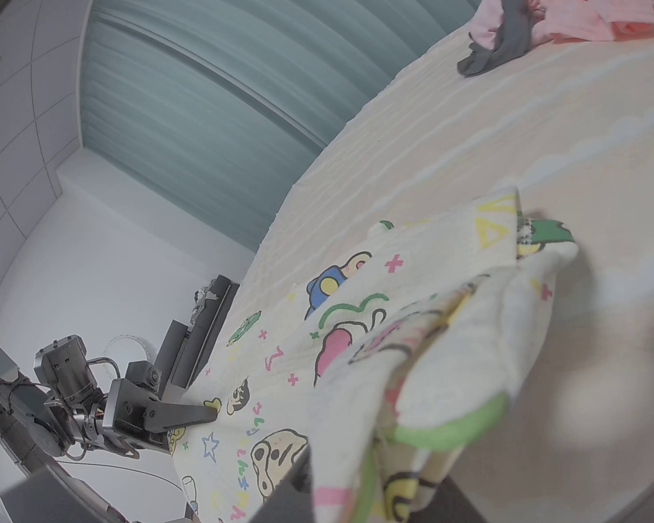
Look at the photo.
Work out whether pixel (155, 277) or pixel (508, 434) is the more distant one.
Pixel (155, 277).
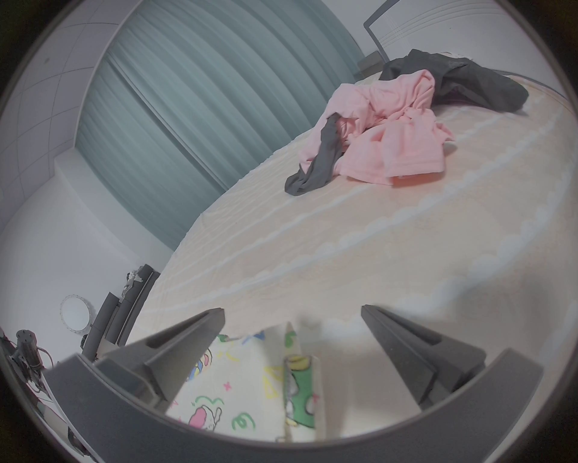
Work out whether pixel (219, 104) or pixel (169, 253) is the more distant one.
Pixel (169, 253).
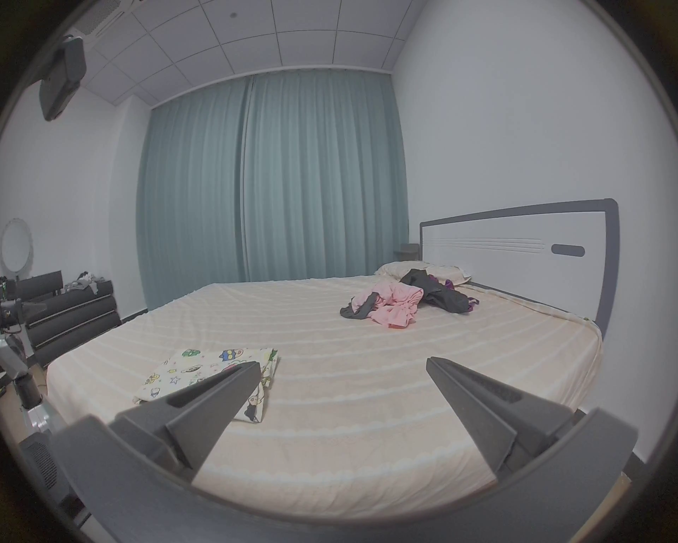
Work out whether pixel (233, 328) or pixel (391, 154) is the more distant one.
Pixel (391, 154).
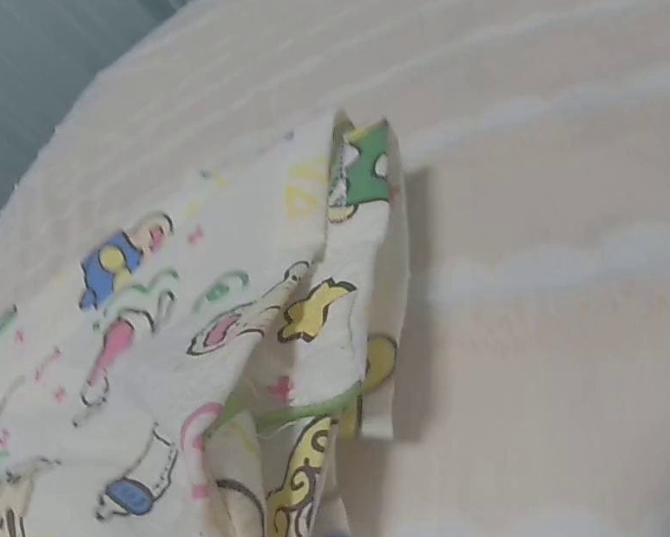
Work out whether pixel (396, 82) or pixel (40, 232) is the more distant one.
Pixel (40, 232).
